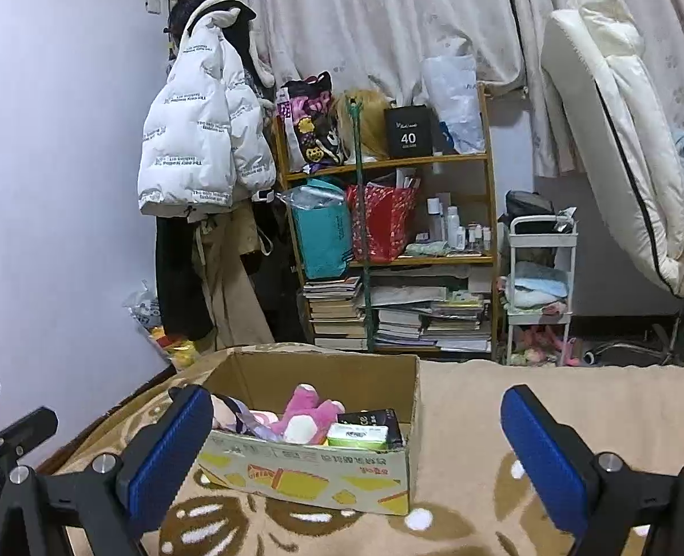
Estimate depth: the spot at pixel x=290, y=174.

about 1167 millimetres

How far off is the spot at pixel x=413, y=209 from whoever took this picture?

about 1173 millimetres

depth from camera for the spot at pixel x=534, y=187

about 1153 millimetres

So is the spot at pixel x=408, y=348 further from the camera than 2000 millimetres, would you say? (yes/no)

no

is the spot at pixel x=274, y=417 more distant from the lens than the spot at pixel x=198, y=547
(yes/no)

yes

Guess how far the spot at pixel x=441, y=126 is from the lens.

about 1010 millimetres

